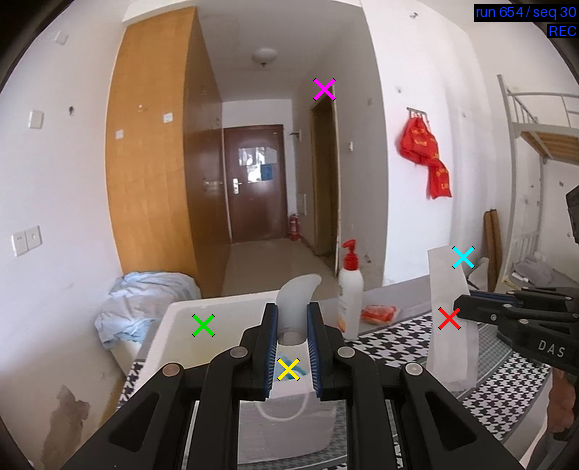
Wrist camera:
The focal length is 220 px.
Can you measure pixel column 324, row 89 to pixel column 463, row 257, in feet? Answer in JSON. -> {"answer_ft": 7.4}
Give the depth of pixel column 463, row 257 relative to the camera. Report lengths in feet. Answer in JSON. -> {"answer_ft": 5.5}
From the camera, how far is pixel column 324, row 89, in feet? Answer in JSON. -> {"answer_ft": 6.4}
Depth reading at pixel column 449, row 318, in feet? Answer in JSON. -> {"answer_ft": 0.5}
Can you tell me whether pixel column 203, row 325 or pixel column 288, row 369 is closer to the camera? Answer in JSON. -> {"answer": "pixel column 288, row 369"}
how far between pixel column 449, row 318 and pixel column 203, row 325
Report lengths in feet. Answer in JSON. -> {"answer_ft": 0.9}
